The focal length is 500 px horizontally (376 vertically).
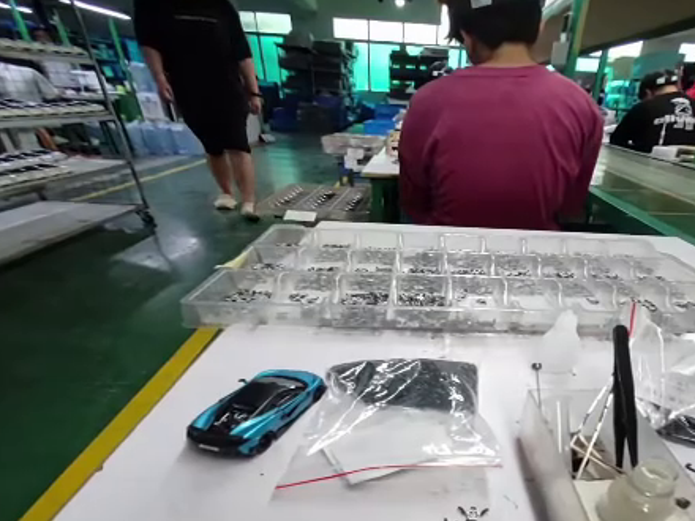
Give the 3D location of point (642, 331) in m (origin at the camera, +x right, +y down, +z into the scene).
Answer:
(0.189, 0.054, 0.295)

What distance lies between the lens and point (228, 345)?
426 millimetres

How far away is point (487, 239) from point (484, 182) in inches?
16.69

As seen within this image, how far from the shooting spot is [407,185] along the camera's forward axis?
1.220m

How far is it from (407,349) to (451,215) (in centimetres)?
77.7

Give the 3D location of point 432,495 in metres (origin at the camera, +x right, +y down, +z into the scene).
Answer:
(0.041, 0.158, 0.228)

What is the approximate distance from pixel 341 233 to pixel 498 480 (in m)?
0.525

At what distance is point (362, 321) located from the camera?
0.442m

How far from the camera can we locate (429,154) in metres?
1.124

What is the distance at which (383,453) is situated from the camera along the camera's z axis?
261 mm

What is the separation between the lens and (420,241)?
68.8cm

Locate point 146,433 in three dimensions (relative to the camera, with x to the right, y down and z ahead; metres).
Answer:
(-0.120, 0.134, 0.300)

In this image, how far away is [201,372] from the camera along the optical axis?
38.2 centimetres

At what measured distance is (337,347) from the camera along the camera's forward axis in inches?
16.36

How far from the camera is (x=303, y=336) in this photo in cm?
43.7
